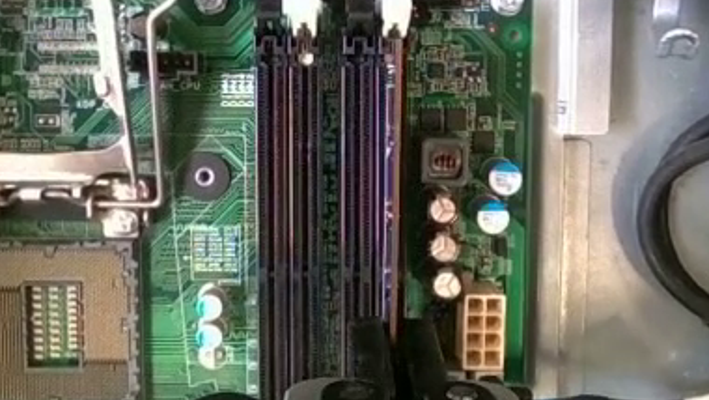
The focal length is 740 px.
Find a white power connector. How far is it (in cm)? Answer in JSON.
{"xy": [484, 333], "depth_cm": 17.4}
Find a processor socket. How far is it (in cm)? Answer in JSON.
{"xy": [51, 326], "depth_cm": 18.2}
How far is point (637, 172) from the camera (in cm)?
19.8
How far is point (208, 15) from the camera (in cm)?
17.8
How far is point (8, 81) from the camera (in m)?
0.177
